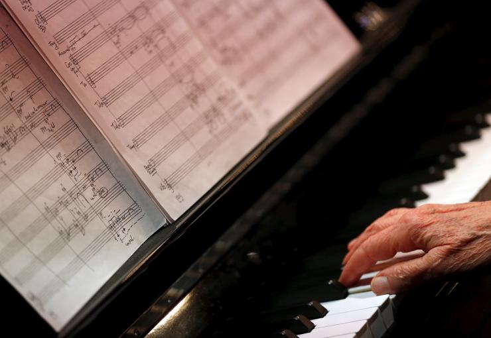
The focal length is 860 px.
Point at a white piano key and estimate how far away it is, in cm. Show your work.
Location: (362, 305)
Edges: (321, 303), (391, 308)
Apparent span = √((391 - 321)² + (308 - 303)²) = 70 px
Real span ≈ 4.9 cm
Depth = focal length · real span / apparent span = 860 · 4.9 / 70 = 60.2 cm
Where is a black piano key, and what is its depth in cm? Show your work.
Location: (308, 294)
Edges: (266, 301), (347, 289)
Apparent span = √((347 - 266)² + (301 - 289)²) = 82 px
Real span ≈ 6.0 cm
Depth = focal length · real span / apparent span = 860 · 6.0 / 82 = 62.9 cm
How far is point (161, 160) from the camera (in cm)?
61.1
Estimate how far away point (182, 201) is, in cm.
61.4
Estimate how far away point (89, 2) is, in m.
0.612
